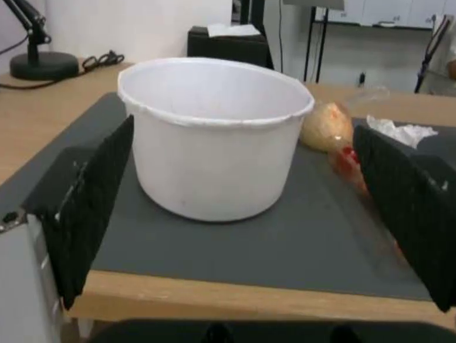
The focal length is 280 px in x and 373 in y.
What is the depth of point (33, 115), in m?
0.455
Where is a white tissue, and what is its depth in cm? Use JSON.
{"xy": [215, 30], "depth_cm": 67.5}
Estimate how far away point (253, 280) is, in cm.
22.8
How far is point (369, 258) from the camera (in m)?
0.258
